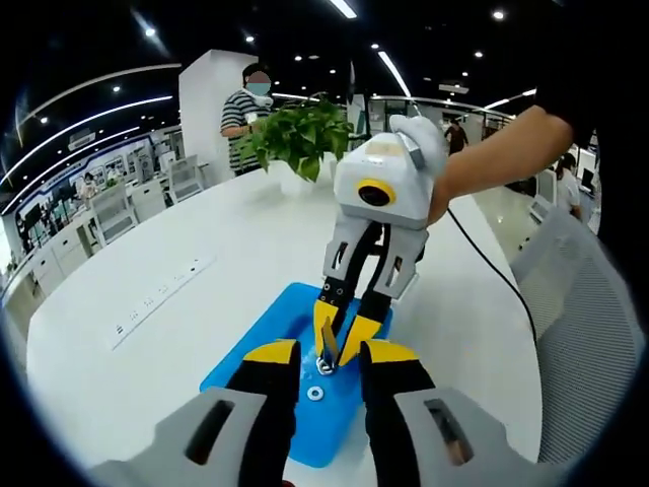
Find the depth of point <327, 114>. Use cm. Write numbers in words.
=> fifty-nine centimetres
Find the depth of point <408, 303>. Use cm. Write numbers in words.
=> twenty-eight centimetres
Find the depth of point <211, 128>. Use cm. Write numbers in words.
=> two hundred thirty-seven centimetres
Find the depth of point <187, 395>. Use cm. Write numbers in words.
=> fifteen centimetres
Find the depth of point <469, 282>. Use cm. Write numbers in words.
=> thirty centimetres
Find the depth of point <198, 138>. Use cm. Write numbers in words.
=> two hundred fifty centimetres
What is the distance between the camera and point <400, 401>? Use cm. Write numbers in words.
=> six centimetres
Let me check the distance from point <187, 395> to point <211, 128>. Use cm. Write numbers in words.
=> three hundred twenty-four centimetres
